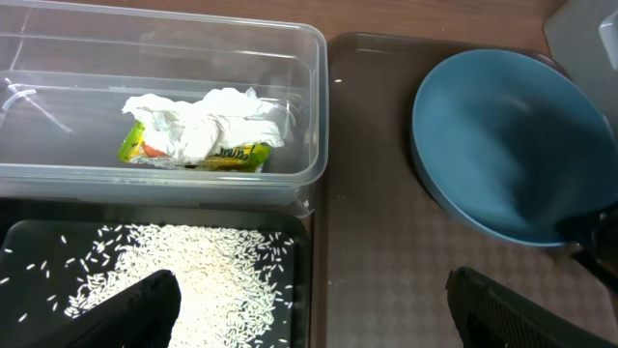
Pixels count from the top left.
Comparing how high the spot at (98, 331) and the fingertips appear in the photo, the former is lower.
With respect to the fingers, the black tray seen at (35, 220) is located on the left.
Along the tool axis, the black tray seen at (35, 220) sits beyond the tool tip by 152 mm.
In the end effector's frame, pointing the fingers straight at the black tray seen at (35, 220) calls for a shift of 239 mm left and 83 mm down.
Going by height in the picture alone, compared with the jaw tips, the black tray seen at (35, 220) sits higher.
